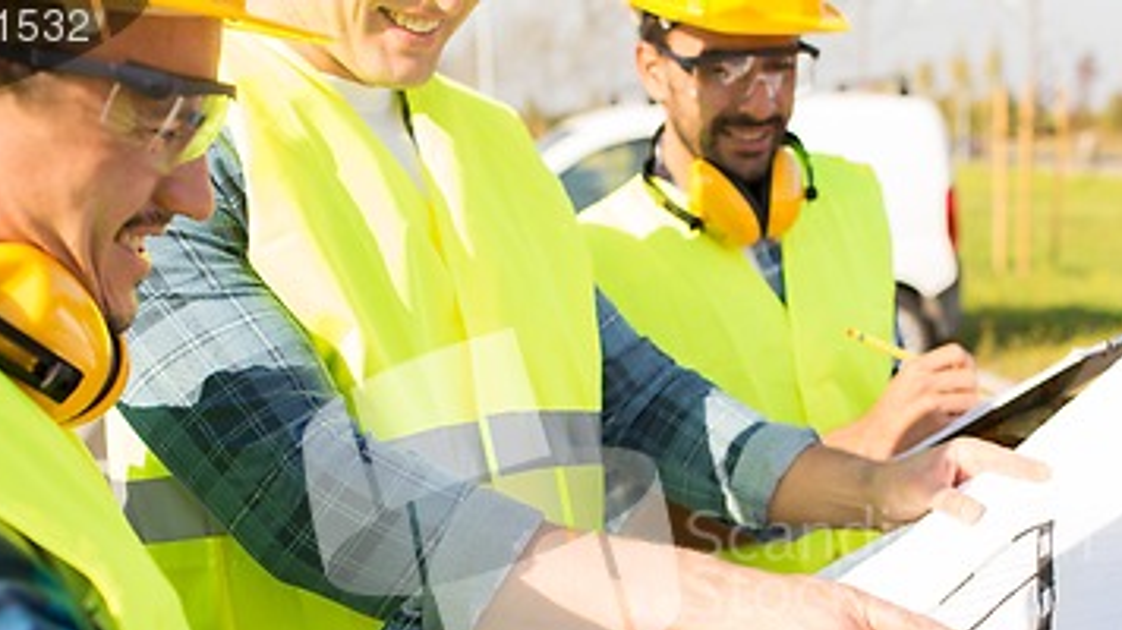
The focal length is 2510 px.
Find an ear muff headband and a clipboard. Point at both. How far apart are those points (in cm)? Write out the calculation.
Ear muff headband: pixel (732, 200), depth ≈ 287.1 cm
Clipboard: pixel (1041, 395), depth ≈ 209.3 cm
Difference in the image plane ≈ 35.9 cm
Depth difference = 287.1 − 209.3 = 77.8 cm
Distance = √(difference in the image plane² + depth difference²) = √(35.9² + 77.8²) = 85.7 cm
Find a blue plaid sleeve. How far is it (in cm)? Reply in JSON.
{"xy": [297, 442], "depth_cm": 179.9}
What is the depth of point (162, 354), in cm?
182.2
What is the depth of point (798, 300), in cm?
288.6
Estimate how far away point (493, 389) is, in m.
1.994
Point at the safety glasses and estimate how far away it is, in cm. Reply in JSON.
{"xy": [143, 102], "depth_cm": 155.6}
